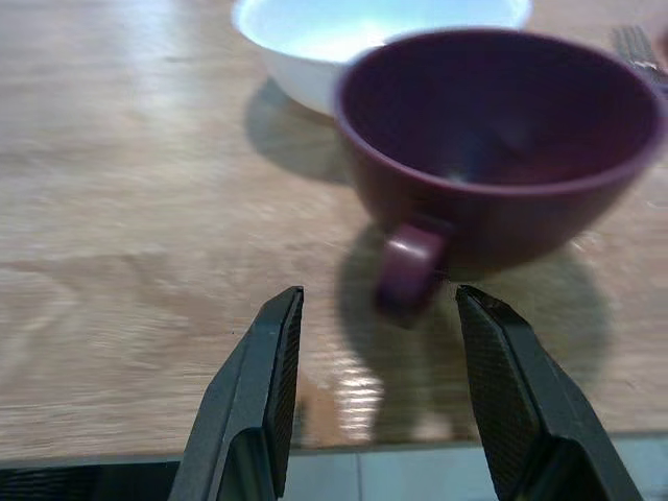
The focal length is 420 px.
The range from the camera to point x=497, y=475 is 7.9 centimetres.
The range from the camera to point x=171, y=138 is 25.6 centimetres.
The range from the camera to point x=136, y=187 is 22.8 centimetres.
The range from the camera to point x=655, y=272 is 17.6 centimetres.
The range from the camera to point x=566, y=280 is 17.5 centimetres.
